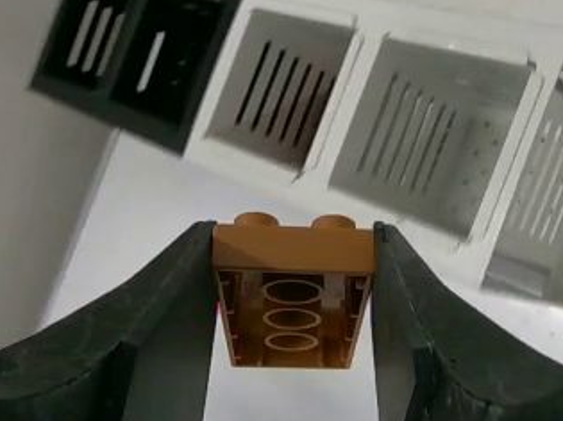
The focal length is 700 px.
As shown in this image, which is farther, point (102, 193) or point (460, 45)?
point (102, 193)

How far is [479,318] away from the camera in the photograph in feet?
0.309

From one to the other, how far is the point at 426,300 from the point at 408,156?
264mm

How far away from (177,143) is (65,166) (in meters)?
0.328

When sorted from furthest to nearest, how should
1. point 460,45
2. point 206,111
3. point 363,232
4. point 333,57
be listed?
point 333,57 > point 206,111 > point 460,45 > point 363,232

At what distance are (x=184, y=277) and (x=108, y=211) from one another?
1.778 ft

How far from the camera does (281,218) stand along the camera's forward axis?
0.502 m

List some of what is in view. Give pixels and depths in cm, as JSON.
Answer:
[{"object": "small orange-brown brick", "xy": [294, 291], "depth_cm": 15.5}, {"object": "black container", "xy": [136, 50], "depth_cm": 44.2}]

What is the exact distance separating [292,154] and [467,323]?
339mm

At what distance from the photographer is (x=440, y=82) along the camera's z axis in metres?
0.350

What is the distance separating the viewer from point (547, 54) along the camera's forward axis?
262 millimetres

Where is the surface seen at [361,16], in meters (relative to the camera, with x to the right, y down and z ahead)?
(0.038, -0.091, 0.322)

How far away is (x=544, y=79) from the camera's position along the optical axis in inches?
10.26

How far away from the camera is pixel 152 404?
94 mm

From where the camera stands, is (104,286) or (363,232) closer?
(363,232)

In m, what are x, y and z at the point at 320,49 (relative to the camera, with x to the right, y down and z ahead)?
(0.023, -0.096, 0.410)

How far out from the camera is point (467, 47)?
0.284 m

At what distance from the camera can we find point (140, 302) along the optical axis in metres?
0.102
